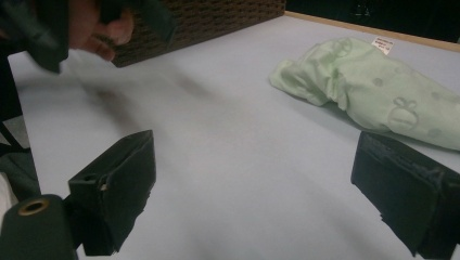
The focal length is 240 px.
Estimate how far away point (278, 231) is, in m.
0.15
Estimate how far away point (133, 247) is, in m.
0.15
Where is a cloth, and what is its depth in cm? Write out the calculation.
Location: (344, 73)
Edges: (359, 124), (389, 57)
Span in the image = √((389 − 359)² + (124 − 57)²) = 73 px
Physical span ≈ 6.3 cm
Distance from the camera = focal length × physical span / span in the image = 240 × 6.3 / 73 = 20.7 cm
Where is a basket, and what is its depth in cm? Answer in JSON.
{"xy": [208, 18], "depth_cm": 39.6}
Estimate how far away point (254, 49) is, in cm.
37.7
